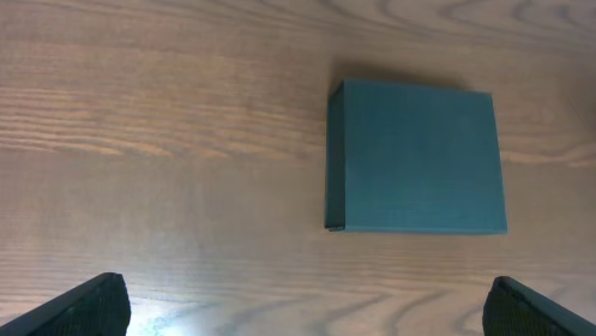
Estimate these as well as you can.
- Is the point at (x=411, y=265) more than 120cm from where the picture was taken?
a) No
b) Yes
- a)
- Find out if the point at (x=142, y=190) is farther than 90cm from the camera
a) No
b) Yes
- a)
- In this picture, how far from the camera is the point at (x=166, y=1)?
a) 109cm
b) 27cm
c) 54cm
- c)
